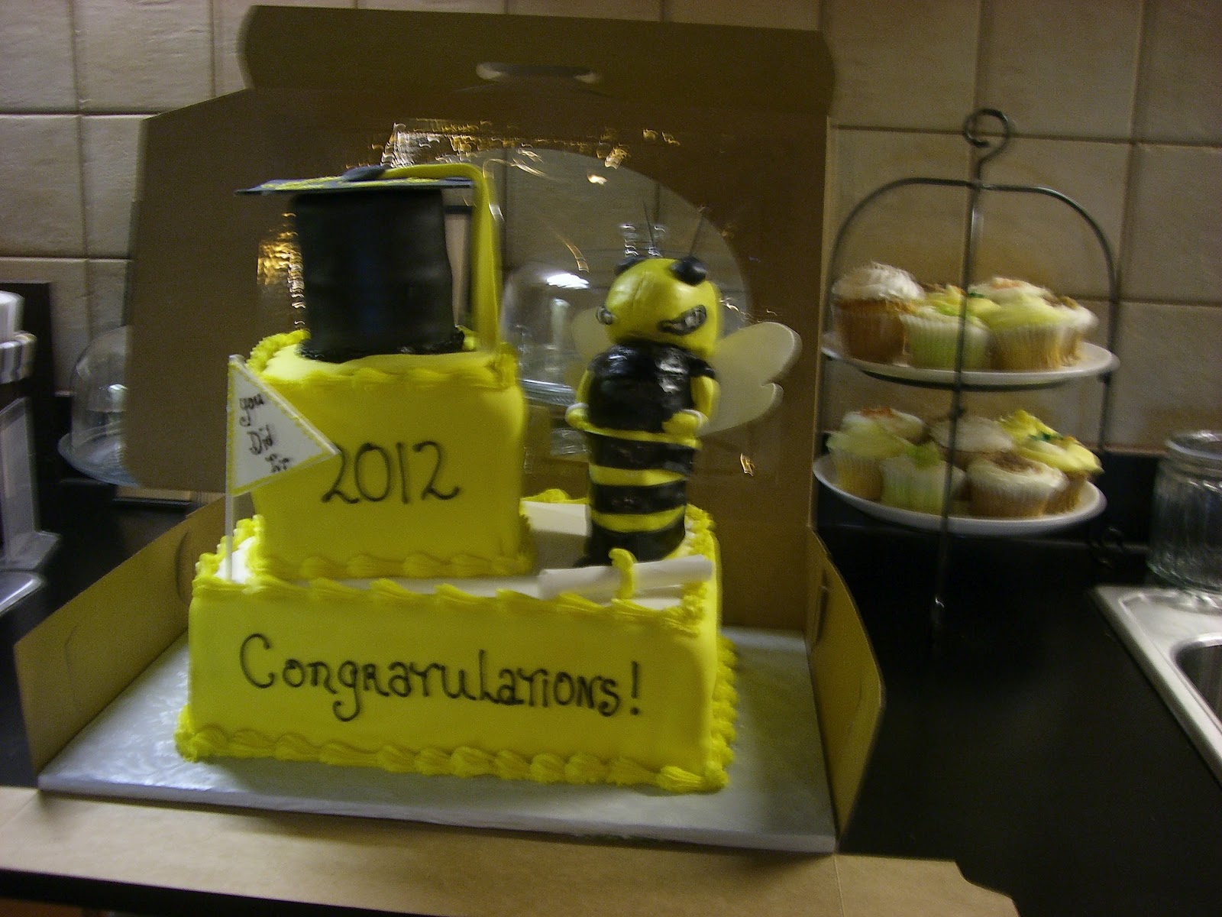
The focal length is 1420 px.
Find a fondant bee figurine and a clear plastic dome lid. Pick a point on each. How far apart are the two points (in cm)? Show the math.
Fondant bee figurine: pixel (647, 403), depth ≈ 81.9 cm
Clear plastic dome lid: pixel (99, 409), depth ≈ 112.6 cm
Offset in the image plane ≈ 42.6 cm
Depth offset = 112.6 - 81.9 = 30.7 cm
Straight-line distance = √(offset in the image plane² + depth offset²) = √(42.6² + 30.7²) = 52.5 cm
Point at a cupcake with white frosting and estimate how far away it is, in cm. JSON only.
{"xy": [874, 311], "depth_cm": 101.5}
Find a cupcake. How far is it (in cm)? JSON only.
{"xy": [1054, 456], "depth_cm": 102.1}
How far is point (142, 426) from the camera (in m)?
1.01
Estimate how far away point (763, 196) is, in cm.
98.9
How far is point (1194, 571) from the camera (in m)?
1.05
